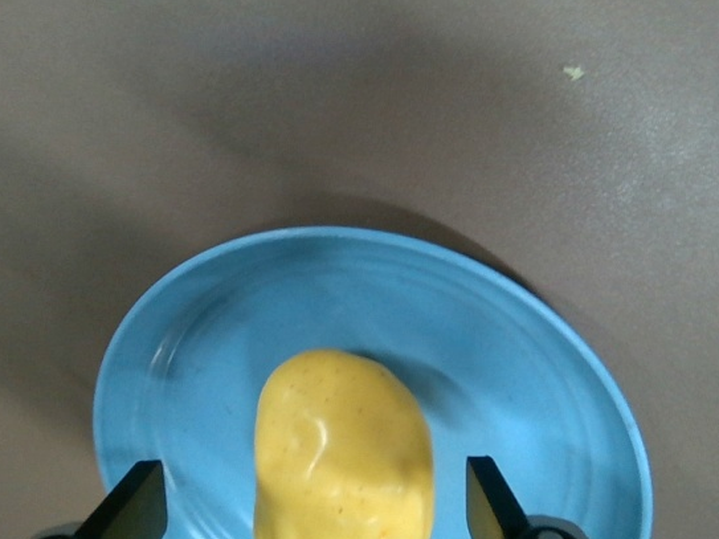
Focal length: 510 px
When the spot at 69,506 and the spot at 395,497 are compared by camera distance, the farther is the spot at 69,506.
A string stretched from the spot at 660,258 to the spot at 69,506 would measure 28.4 centimeters.
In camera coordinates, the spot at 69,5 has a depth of 17.4 centimeters.
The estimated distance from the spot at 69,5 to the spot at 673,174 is 20.2 centimeters.
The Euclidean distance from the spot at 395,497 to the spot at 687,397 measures 10.4 centimeters.
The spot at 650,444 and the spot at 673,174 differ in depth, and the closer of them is the spot at 673,174.
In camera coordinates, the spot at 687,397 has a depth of 17.0 centimeters.
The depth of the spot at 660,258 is 15.9 centimeters.
